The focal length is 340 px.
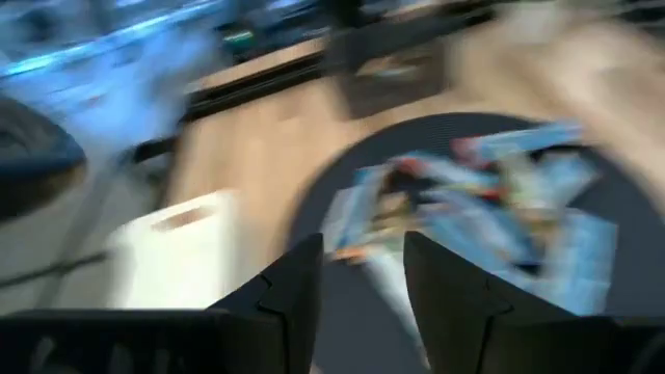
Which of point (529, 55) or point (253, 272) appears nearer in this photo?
point (253, 272)

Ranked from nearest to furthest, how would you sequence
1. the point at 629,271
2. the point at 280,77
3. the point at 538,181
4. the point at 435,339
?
the point at 435,339
the point at 629,271
the point at 538,181
the point at 280,77

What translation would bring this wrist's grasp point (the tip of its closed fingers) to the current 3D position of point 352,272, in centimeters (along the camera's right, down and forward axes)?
(0.8, 6.6, 24.1)

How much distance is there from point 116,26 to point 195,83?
399.2 centimetres

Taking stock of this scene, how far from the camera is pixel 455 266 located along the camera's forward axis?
0.079 metres

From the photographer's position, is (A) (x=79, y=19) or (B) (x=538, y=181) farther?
(A) (x=79, y=19)

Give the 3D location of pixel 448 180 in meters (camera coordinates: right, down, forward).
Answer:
(0.126, -0.012, 0.374)

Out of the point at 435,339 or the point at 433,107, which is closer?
the point at 435,339

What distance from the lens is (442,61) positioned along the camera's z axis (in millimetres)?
484

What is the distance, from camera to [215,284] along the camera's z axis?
11.50 inches

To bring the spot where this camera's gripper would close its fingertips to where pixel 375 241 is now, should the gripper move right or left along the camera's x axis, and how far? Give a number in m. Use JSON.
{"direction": "right", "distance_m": 0.032}

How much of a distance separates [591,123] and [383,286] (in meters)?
0.320

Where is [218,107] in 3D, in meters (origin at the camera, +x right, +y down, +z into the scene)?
(-0.233, -0.167, 0.672)

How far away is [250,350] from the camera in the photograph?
42 mm

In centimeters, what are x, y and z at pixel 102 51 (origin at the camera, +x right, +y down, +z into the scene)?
(-273.3, -163.8, 391.1)

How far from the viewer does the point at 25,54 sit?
3830 millimetres

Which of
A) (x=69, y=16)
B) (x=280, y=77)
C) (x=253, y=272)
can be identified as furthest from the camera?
(x=69, y=16)

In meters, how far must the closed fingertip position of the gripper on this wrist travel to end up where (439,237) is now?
0.239

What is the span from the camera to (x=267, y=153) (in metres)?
0.537

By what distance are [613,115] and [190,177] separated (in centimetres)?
59.4

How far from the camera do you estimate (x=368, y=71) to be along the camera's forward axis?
1.649 ft

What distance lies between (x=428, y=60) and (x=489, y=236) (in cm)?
28.9

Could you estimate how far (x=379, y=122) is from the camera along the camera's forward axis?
1.669 ft

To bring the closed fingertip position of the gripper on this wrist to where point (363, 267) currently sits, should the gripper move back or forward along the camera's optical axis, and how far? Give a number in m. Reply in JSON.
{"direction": "forward", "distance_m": 0.241}

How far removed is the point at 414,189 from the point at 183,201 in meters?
0.345

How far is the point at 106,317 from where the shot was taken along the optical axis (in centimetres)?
3.5

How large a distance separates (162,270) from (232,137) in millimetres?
275
